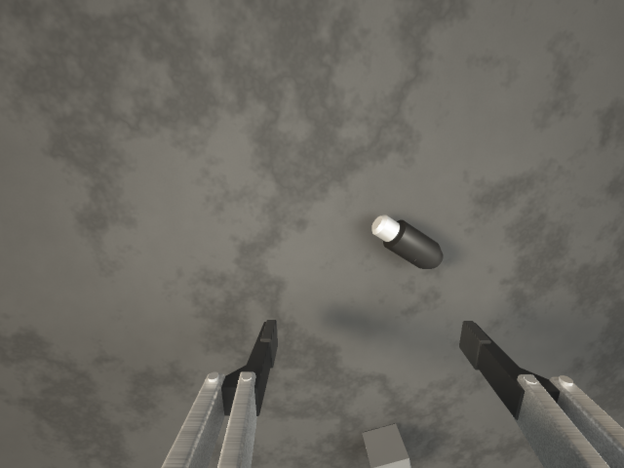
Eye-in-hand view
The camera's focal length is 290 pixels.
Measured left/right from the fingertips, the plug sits 1 in to the right.
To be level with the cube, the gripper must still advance 1 in.
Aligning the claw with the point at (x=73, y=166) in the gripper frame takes 7 in to the left and 4 in up.
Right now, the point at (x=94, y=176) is 7 in from the gripper tips.
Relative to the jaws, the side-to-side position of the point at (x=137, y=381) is 6 in to the left.
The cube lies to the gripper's right.
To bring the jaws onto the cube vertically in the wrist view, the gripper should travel 5 in down.
